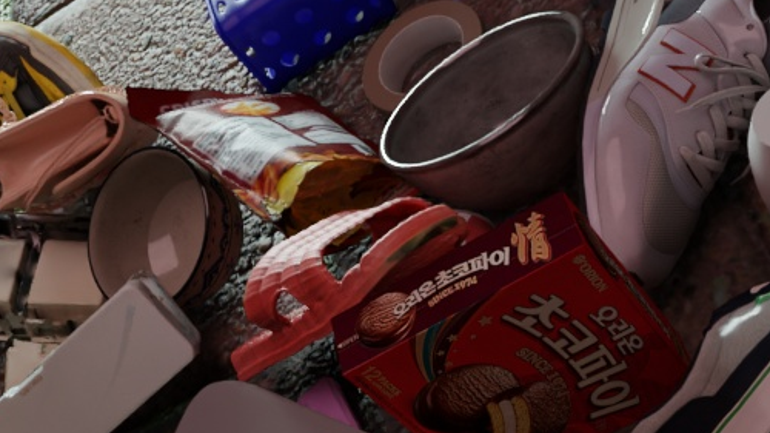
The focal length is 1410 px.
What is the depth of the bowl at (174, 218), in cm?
98.2
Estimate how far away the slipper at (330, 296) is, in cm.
80.8
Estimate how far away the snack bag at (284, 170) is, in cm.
94.0
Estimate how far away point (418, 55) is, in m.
0.957
